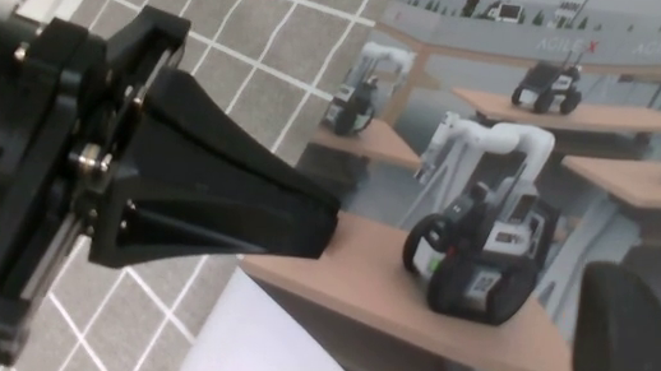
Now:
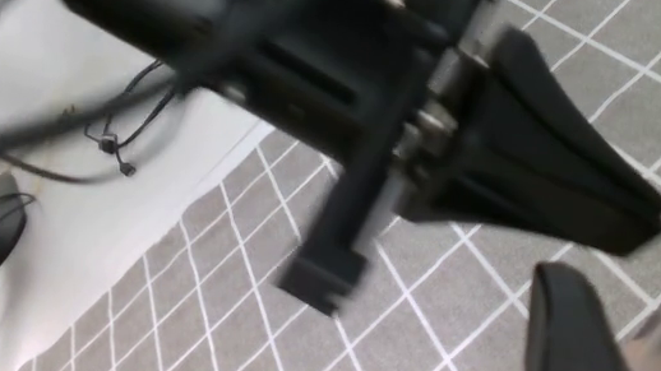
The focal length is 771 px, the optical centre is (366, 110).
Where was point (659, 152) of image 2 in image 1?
[318, 68]
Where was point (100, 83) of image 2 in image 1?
out of view
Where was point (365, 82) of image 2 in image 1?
moved
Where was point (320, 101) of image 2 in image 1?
moved
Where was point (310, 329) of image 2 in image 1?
[43, 336]
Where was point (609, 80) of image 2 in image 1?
[273, 16]
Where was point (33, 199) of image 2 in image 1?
out of view
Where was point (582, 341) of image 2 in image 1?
on the gripper
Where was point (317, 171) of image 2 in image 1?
hidden
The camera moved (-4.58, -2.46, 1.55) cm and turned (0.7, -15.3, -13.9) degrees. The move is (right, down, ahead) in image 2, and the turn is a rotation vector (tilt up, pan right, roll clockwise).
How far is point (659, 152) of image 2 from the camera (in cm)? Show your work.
Same point in image 1: (318, 68)
Lens distortion: small
Corrected for the turn = (318, 68) rotated by (-0.7, 15.3, 13.9) degrees = (535, 91)
Parallax in x = 535 - 659 = -124 px
Pixels from centre = 535 - 366 = 169 px
Depth = (focal length * move right - pixels from centre * move ahead) / parallax = (771 * (-4.58) - 169 * 1.55) / (-124) = (-3531.18 - 261.95) / (-124) = -3793.13 / (-124) = 30.6 cm
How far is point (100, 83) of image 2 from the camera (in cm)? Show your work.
Same point in image 1: out of view, so can't triangulate
Estimated depth ≈ 98.0 cm
